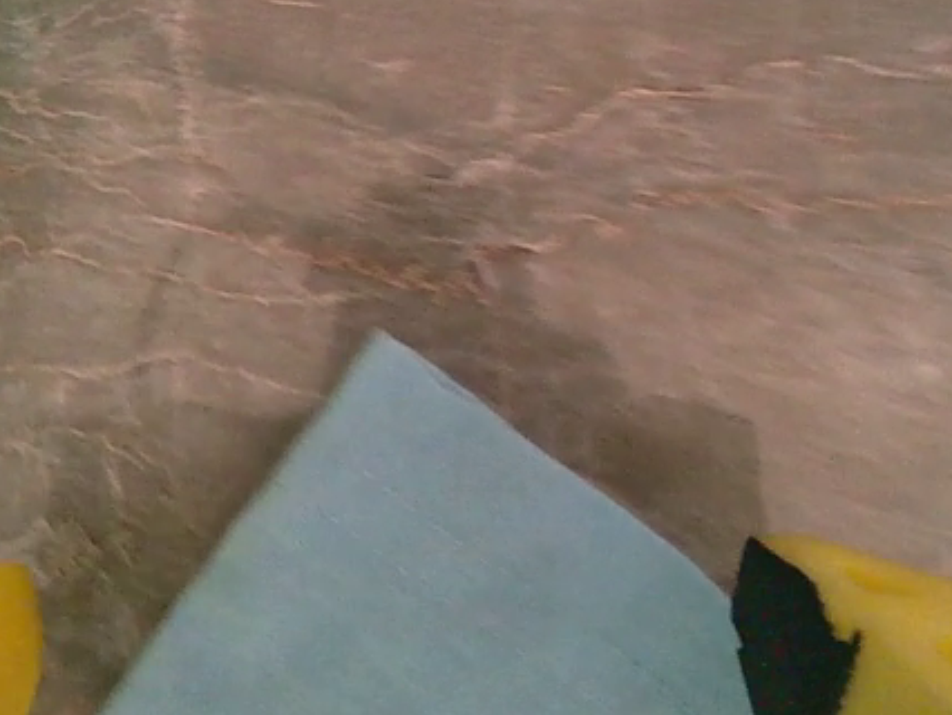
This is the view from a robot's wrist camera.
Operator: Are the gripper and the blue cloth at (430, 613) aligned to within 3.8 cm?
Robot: Yes
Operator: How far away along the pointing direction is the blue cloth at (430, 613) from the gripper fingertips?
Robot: Roughly 11 mm
